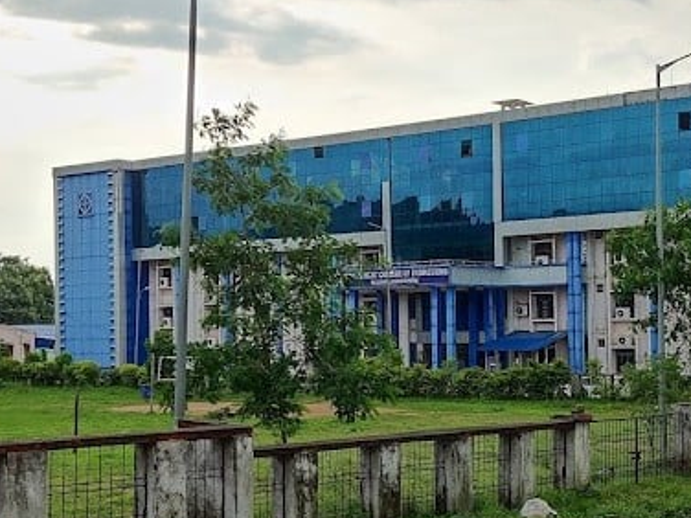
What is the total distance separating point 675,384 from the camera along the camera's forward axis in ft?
71.0

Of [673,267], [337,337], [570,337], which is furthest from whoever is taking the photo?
[570,337]

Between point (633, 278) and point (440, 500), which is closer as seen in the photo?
point (440, 500)

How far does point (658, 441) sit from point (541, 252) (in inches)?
1730

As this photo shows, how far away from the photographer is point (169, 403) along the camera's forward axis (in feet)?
49.1

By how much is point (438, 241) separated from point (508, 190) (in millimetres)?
5100

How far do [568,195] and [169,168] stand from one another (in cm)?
2732

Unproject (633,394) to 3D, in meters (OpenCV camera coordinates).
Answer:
(5.35, 2.52, 22.36)

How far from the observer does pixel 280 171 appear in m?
15.7

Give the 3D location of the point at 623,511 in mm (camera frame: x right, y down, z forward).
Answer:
(3421, 3114, 14753)

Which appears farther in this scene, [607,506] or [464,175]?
[464,175]

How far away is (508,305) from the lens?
205 ft

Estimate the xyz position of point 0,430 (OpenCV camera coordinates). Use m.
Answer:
(-8.67, 4.36, 31.87)

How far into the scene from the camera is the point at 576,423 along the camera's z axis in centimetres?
1567

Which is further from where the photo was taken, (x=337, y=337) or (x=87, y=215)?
(x=87, y=215)

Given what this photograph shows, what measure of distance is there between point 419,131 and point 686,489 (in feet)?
163

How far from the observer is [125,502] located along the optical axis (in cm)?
1450

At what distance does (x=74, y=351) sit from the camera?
8060cm

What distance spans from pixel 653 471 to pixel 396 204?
4943 cm

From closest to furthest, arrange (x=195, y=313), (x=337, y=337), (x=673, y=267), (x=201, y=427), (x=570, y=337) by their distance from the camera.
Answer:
(x=201, y=427) < (x=337, y=337) < (x=673, y=267) < (x=570, y=337) < (x=195, y=313)

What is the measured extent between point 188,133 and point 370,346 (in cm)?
336

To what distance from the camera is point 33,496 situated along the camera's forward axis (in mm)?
10330

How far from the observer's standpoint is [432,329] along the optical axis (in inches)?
2460
